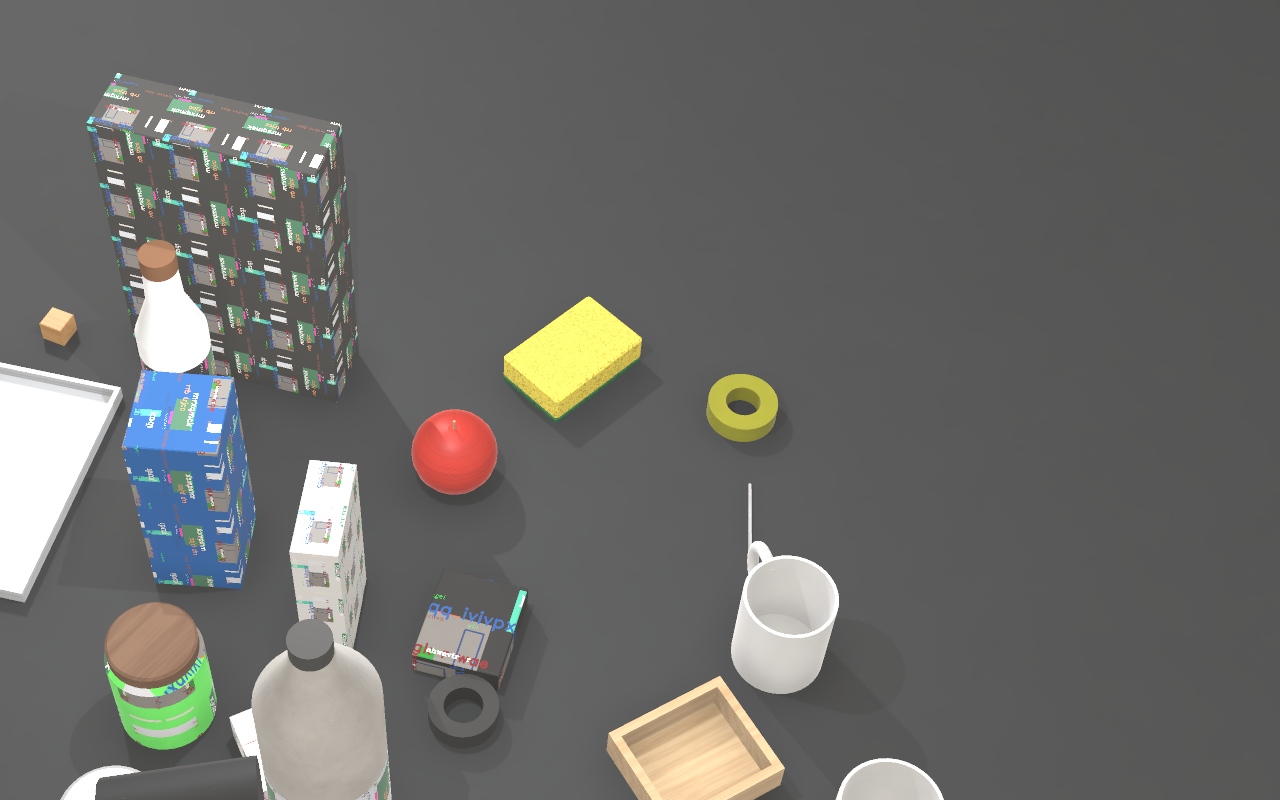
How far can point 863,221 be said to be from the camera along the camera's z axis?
6.251ft

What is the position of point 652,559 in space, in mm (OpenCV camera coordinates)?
(11, 138, 1641)

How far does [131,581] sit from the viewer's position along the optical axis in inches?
62.65

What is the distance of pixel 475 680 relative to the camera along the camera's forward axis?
60.43 inches

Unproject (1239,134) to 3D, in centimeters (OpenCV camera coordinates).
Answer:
(64.1, -28.4, 202.2)

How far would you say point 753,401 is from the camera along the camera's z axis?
1.75m

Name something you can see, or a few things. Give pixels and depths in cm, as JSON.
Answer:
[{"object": "tray", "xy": [696, 750], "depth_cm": 152.8}]

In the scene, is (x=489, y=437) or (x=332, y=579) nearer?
(x=332, y=579)

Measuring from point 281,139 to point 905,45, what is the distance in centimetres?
82.6

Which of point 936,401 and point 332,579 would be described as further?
point 936,401

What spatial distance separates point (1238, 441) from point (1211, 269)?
216mm

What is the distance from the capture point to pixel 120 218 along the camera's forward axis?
1.59 metres

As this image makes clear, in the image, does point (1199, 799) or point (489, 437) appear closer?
point (1199, 799)

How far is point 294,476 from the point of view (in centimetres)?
166.8

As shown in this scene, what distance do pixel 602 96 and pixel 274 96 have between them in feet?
1.12

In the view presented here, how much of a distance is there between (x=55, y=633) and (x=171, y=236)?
1.124 feet

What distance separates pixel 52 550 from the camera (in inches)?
63.17

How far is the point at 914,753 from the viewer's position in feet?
5.06
